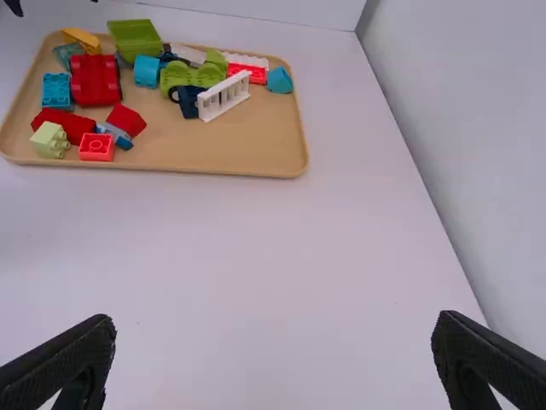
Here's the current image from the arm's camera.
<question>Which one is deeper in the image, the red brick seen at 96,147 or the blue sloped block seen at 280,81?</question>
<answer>The blue sloped block.</answer>
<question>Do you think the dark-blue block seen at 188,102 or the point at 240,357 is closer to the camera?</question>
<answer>The point at 240,357.</answer>
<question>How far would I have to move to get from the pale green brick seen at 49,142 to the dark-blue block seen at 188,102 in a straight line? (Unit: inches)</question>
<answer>6.7 in.</answer>
